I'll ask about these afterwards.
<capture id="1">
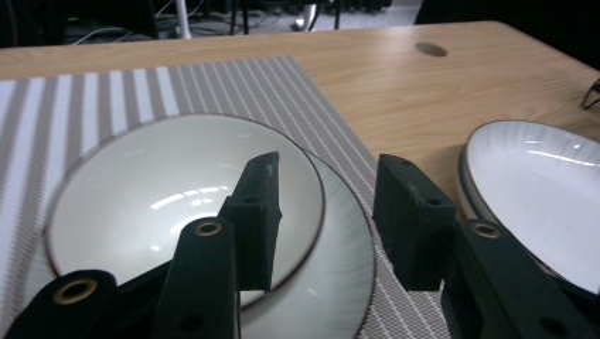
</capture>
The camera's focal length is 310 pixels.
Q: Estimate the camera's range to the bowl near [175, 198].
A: 18.0 cm
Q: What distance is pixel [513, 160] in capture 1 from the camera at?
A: 27.5 cm
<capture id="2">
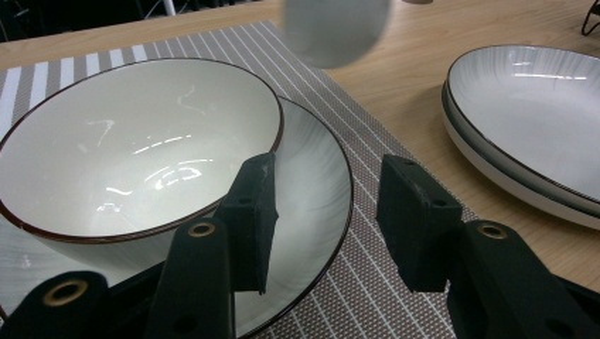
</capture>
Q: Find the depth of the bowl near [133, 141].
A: 17.2 cm
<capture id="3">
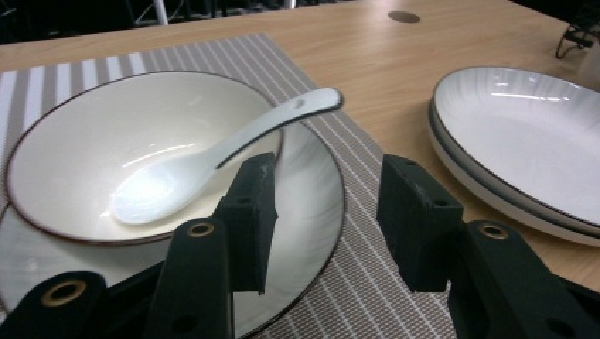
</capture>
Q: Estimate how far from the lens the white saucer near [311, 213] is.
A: 18.9 cm
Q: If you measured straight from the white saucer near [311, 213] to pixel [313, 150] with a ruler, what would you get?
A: 4.3 cm
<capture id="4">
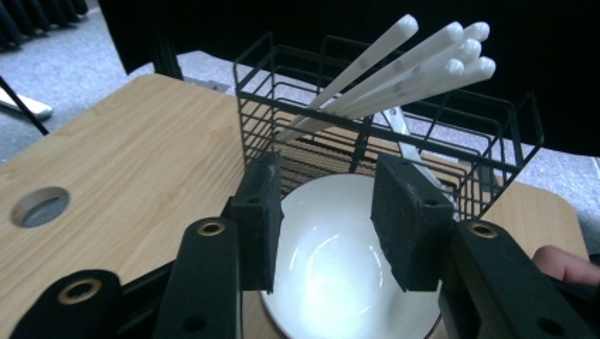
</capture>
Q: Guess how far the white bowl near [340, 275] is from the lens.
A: 21.3 cm
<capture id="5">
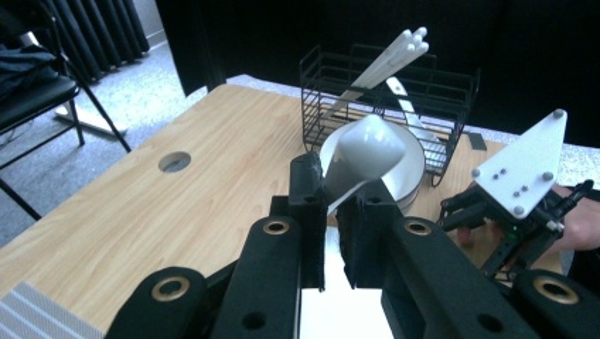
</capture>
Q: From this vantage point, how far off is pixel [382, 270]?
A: 8.1 cm
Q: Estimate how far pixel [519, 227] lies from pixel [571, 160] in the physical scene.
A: 149.2 cm
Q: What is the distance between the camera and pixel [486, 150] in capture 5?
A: 47.9 cm
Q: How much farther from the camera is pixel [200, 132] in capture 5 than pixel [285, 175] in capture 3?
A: 31.5 cm
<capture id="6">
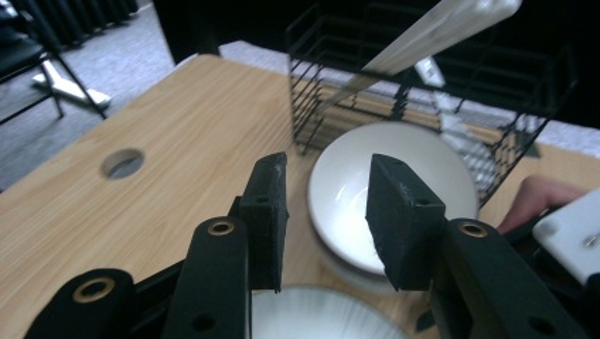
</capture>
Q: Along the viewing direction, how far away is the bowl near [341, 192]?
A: 24.1 cm
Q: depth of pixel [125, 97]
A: 150.0 cm
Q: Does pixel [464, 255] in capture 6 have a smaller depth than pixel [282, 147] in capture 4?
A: Yes
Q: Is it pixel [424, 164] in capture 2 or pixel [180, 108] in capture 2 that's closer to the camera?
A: Pixel [180, 108] in capture 2
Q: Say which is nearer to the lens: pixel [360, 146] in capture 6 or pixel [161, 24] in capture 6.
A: Pixel [360, 146] in capture 6
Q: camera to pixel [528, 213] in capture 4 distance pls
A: 33.6 cm
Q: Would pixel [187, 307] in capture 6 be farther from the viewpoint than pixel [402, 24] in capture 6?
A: No
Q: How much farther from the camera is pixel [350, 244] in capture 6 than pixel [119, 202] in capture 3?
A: 4.1 cm
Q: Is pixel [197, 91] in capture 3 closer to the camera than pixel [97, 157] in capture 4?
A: Yes
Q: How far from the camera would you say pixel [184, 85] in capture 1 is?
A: 32.2 cm
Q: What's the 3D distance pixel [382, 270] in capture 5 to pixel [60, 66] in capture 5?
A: 148.9 cm
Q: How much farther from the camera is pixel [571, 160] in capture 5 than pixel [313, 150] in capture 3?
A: 116.0 cm
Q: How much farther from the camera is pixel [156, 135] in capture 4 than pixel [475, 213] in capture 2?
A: 18.7 cm
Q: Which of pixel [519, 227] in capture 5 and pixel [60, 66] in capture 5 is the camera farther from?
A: Pixel [60, 66] in capture 5
